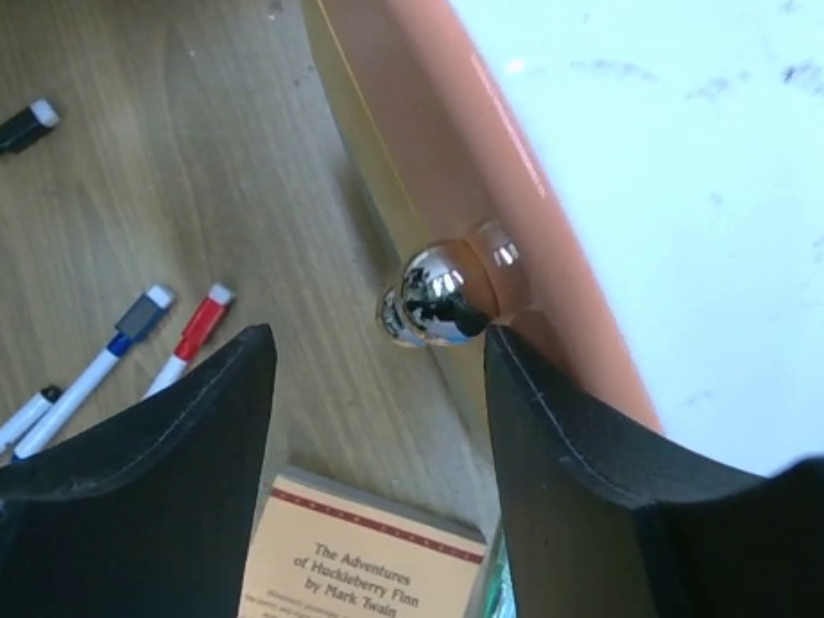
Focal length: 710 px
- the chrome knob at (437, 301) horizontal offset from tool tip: 12 mm to the right
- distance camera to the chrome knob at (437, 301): 141 mm
